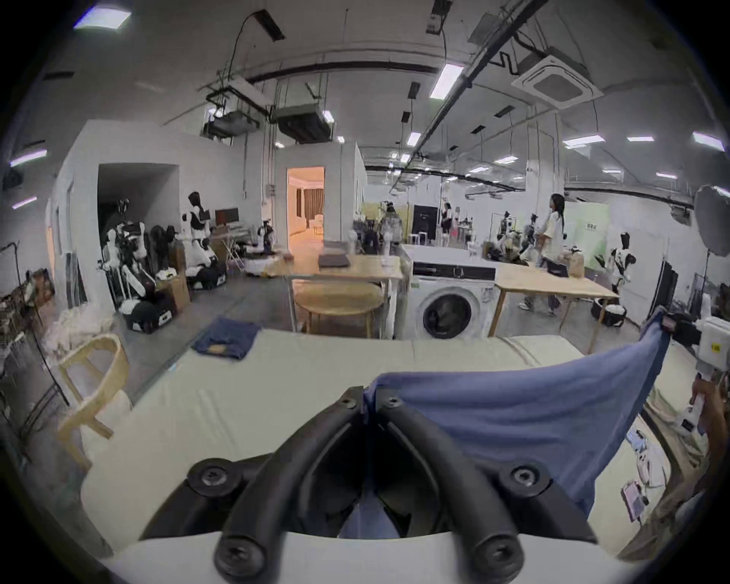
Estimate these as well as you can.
- Is the surface at (507, 275) nearer the camera than the surface at (230, 219), or is it the reverse? Tell me briefly.
- The surface at (507, 275) is the nearer one.
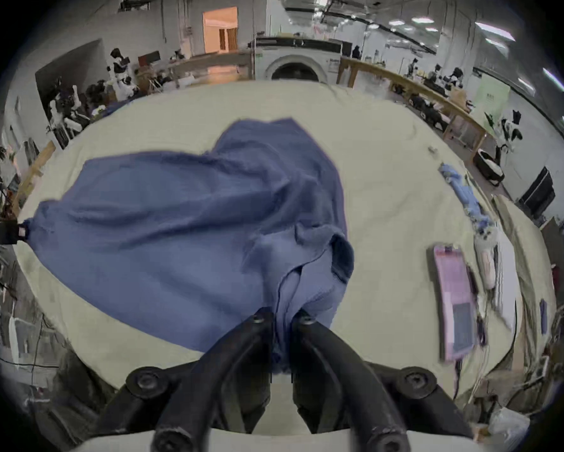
- Is the surface at (297, 146) nearer the camera than the surface at (277, 106), or is it the reverse? Tell me briefly.
- The surface at (297, 146) is the nearer one.
